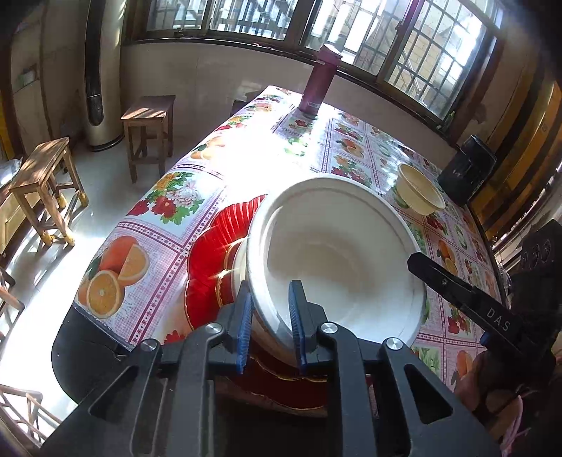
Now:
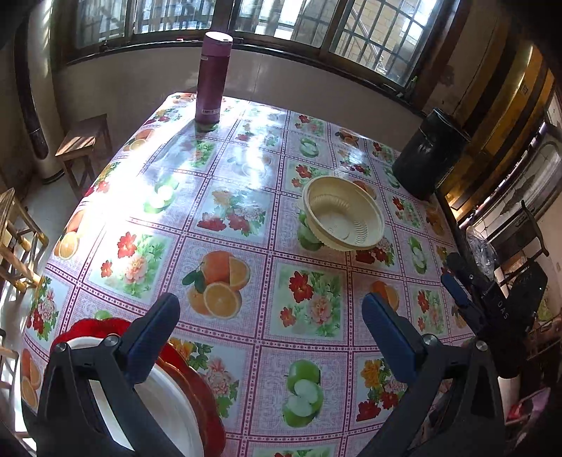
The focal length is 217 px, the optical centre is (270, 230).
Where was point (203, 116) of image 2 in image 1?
[308, 107]
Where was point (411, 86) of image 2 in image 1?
[449, 120]
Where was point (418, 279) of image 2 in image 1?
[463, 251]
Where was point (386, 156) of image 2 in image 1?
[432, 170]
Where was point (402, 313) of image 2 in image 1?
[458, 266]
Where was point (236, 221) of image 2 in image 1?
[355, 177]
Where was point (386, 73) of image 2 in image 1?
[428, 106]
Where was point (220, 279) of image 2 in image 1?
hidden
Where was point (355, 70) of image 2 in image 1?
[404, 100]
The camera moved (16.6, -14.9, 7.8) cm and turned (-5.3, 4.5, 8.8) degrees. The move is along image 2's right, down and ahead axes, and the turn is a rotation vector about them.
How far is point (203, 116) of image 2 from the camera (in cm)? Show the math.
In image 1: (308, 107)
Lens distortion: too large to triangulate
Depth ≈ 44.4 cm
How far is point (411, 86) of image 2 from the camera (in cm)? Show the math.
In image 1: (449, 120)
Lens distortion: too large to triangulate
Depth ≈ 92.8 cm
